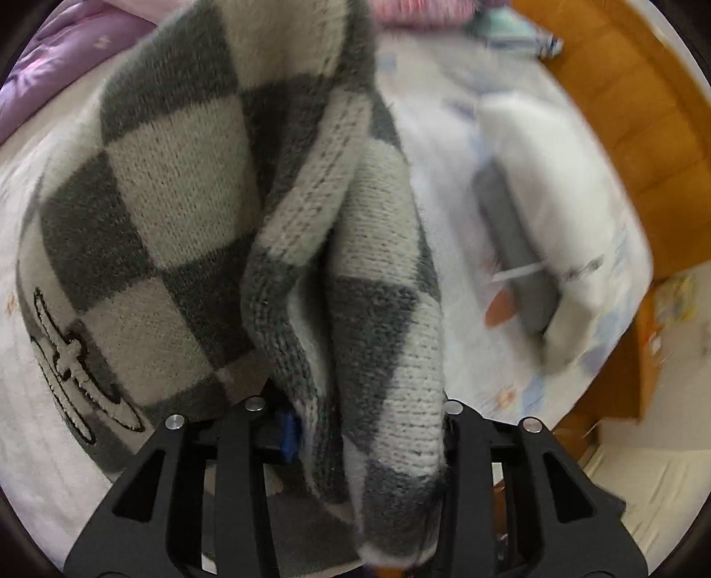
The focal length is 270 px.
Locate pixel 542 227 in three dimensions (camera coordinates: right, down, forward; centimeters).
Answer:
(17.0, -5.3, 20.3)

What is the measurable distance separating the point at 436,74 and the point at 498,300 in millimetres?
373

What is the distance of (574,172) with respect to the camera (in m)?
0.155

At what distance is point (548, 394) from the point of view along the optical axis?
0.281 m

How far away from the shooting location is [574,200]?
163mm

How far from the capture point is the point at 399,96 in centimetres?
29.7

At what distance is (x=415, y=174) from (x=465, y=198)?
0.219 ft

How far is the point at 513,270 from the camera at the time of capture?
28.0 centimetres

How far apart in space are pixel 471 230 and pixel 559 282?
0.375 ft

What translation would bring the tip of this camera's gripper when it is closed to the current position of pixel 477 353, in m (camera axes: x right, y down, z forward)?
(0.126, 0.035, 0.128)

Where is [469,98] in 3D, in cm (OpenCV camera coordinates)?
(18.4, -30.8, 33.8)

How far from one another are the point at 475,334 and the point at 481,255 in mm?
87

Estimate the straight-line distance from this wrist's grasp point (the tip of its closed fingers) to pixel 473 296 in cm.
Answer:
18.6

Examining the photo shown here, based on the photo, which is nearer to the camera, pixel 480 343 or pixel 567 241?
pixel 567 241

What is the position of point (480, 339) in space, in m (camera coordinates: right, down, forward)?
(0.130, 0.056, 0.263)

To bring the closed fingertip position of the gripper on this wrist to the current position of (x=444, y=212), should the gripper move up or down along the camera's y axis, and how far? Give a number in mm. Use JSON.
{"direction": "up", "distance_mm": 114}

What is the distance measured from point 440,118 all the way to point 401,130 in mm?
78

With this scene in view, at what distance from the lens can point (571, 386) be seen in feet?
0.974

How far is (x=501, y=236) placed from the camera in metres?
0.280

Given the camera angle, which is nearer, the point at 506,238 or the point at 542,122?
the point at 542,122

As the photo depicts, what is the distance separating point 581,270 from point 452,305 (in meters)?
0.136

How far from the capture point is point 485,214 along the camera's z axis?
0.289 m

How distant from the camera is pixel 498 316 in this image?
0.895 ft

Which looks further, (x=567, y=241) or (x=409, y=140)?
(x=409, y=140)
